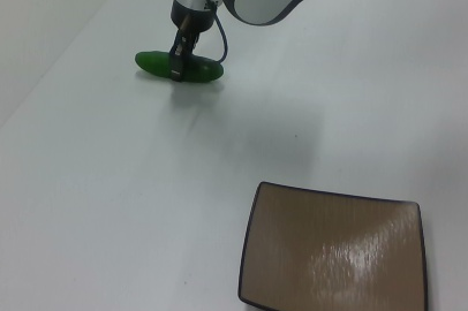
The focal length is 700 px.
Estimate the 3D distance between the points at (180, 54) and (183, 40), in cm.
2.8
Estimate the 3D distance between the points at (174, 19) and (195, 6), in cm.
6.2
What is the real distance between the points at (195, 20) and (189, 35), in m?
0.035
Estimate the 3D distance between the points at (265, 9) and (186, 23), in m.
0.200
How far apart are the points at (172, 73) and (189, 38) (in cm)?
9.5
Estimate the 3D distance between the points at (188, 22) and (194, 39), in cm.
5.3
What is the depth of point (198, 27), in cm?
115.7
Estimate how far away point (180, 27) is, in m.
1.166
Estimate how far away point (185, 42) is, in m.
1.179
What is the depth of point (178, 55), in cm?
117.1
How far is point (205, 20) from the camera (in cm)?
114.9
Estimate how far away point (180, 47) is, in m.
1.174
